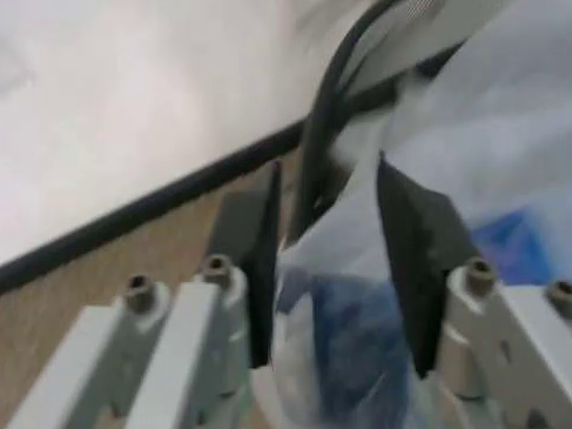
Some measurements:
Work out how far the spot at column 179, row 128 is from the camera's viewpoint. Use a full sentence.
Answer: The spot at column 179, row 128 appears at a camera distance of 20.1 inches.
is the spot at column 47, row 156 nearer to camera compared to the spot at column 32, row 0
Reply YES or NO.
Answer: NO
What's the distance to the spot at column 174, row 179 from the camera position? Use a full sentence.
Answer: Relative to the camera, the spot at column 174, row 179 sits at a depth of 23.2 inches.
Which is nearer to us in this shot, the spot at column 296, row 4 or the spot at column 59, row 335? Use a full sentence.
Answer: From the camera's viewpoint, the closer of the spot at column 296, row 4 and the spot at column 59, row 335 is the spot at column 296, row 4.
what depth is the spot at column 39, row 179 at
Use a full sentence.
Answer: By my estimate, the spot at column 39, row 179 is 18.3 inches from the camera.
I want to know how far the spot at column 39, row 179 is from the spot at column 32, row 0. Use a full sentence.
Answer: Measured point to point, the spot at column 39, row 179 and the spot at column 32, row 0 are 7.7 inches apart.
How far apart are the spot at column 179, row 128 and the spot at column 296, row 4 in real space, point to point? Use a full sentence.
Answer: Going straight from the spot at column 179, row 128 to the spot at column 296, row 4 covers 8.1 inches.
